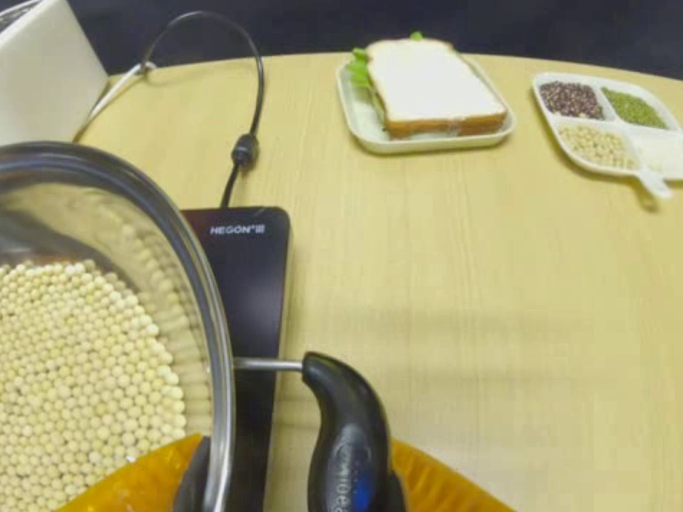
Along the camera's viewing axis, the point at (361, 429) is 0.115 m out.
Measured from the camera, the divided dish at pixel (617, 122) is 0.383 m away.
The point at (92, 179) appears at a camera distance of 0.183 m.
Along the optical axis, the sandwich plate at pixel (422, 95) is offset behind the point at (26, 194) by 0.179 m.
